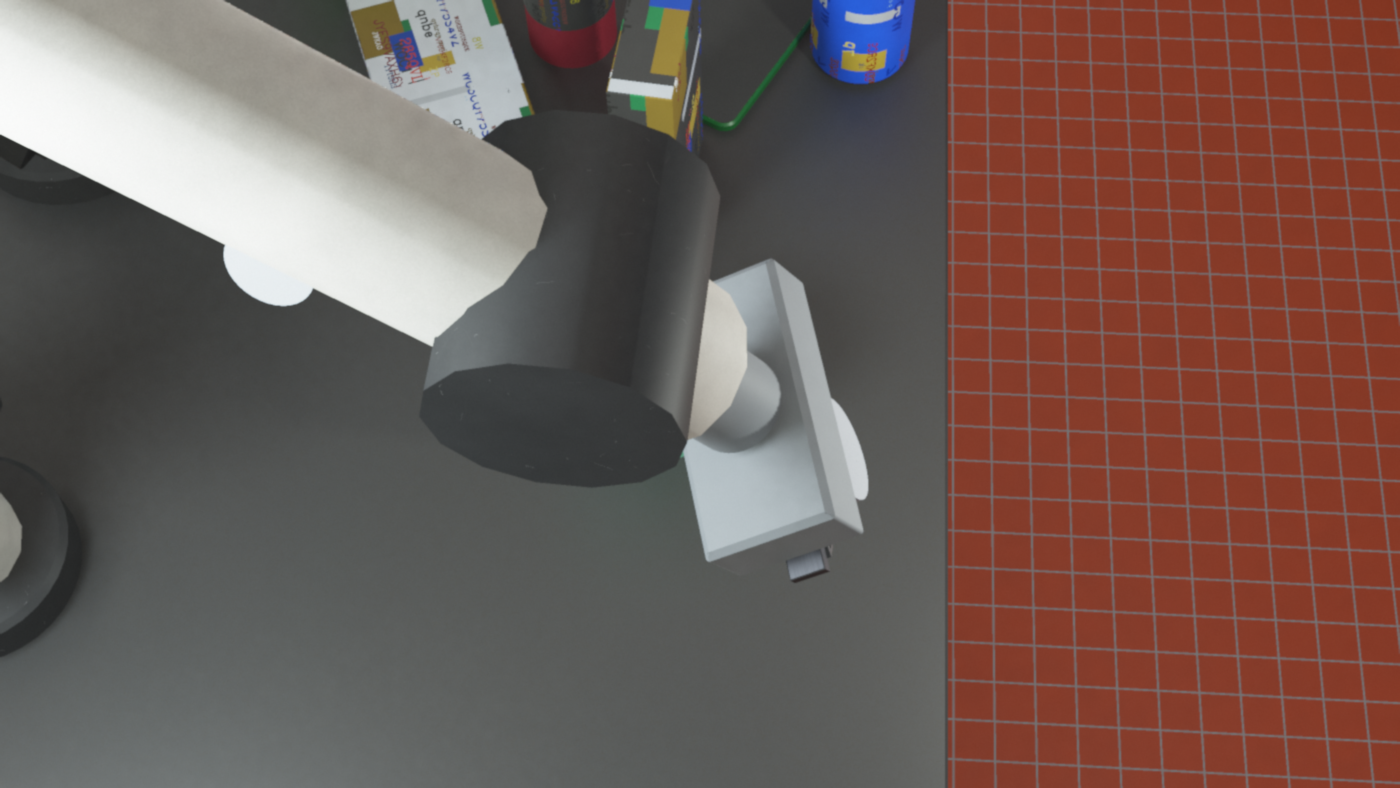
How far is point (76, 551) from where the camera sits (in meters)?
1.12

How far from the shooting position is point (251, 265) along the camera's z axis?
0.92 meters

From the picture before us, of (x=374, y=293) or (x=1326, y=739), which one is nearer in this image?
(x=374, y=293)

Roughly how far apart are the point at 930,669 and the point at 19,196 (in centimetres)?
65.6

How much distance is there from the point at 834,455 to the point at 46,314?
0.64m

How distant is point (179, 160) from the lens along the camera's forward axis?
1.962 ft

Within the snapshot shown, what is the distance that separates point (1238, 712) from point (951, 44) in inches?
35.48

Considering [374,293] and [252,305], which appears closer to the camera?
[374,293]

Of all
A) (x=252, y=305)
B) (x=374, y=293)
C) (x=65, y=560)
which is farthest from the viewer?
(x=252, y=305)

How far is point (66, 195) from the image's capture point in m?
1.24

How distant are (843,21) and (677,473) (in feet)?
1.03

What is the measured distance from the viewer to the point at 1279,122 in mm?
2345

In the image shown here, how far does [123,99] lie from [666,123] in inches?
21.21

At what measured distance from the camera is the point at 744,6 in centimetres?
130.8

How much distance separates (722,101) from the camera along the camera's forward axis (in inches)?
50.07

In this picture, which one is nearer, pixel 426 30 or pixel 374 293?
pixel 374 293

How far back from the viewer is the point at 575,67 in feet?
4.25

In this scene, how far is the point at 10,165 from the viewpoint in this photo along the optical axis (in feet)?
4.01

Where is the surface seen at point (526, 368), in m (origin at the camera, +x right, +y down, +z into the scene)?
(-0.055, -0.008, 0.614)

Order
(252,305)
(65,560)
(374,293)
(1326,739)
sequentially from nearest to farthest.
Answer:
(374,293), (65,560), (252,305), (1326,739)

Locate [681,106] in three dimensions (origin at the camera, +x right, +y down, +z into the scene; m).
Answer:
(-0.011, -0.168, 1.125)

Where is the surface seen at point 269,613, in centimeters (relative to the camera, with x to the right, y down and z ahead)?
(-25.0, 12.7, 111.8)

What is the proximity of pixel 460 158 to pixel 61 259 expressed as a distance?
68.6cm
